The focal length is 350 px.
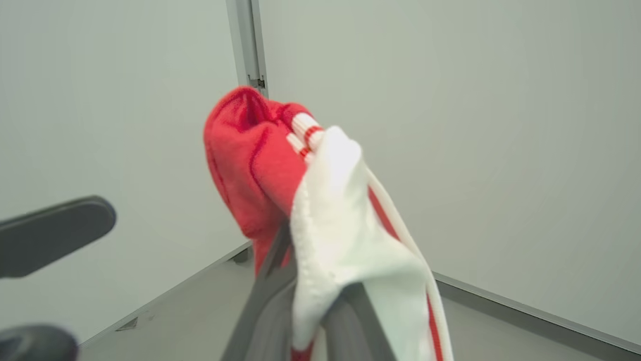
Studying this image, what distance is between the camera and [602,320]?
2.083 feet

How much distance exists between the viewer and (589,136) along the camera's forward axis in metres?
0.563

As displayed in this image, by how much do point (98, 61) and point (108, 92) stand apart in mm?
53

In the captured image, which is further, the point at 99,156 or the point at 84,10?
the point at 99,156

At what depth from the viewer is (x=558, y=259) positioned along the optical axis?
0.646 meters

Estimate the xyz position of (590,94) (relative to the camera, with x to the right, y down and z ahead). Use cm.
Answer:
(40.7, -12.9, 54.6)

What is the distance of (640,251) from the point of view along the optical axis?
57.1 cm

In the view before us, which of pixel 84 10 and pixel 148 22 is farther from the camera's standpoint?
pixel 148 22

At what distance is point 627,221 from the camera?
0.568 metres

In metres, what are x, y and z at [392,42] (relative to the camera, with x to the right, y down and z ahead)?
(0.138, -0.266, 0.692)

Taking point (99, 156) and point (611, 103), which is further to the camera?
point (99, 156)

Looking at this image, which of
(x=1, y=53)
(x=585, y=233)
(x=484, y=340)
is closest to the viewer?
(x=1, y=53)

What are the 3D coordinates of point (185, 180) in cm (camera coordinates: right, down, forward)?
(-31.4, 0.1, 78.5)

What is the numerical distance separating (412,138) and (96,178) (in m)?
0.628

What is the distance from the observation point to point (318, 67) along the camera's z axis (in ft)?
2.645

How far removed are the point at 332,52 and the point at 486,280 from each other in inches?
23.16

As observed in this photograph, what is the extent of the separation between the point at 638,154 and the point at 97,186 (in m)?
0.904

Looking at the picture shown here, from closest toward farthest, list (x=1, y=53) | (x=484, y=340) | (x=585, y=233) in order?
(x=1, y=53)
(x=585, y=233)
(x=484, y=340)

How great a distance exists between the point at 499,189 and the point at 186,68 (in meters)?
0.671

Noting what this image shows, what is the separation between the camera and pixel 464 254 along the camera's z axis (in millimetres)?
752

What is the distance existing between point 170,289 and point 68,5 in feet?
2.215

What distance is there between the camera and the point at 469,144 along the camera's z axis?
0.674 meters

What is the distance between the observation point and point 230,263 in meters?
0.994
